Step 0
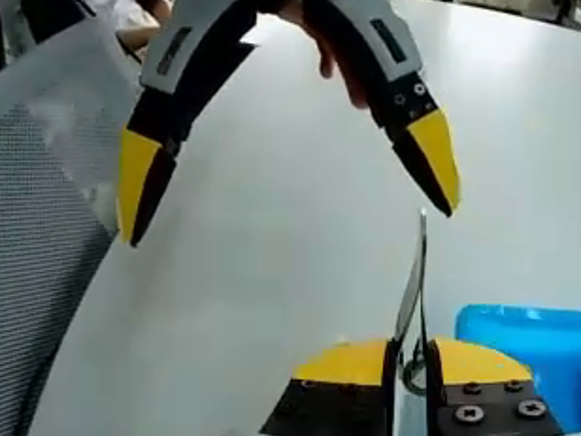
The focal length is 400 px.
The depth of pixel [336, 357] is 0.101m.
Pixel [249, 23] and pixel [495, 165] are 0.278m apart.
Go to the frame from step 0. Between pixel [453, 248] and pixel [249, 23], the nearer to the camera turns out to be pixel [249, 23].
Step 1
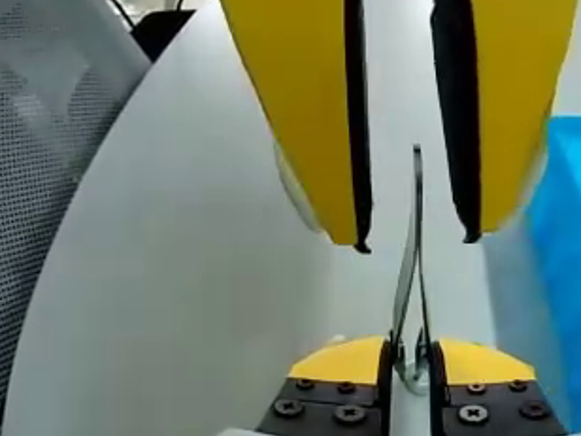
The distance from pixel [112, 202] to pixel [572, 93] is 0.324m.
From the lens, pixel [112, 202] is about 0.237m away.
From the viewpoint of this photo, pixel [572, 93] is 0.222m away.
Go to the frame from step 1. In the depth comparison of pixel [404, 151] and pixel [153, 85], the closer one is pixel [404, 151].
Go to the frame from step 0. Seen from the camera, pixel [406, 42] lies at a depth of 0.175m.
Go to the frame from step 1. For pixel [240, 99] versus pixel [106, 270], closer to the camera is pixel [106, 270].
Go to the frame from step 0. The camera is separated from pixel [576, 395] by 0.200m.
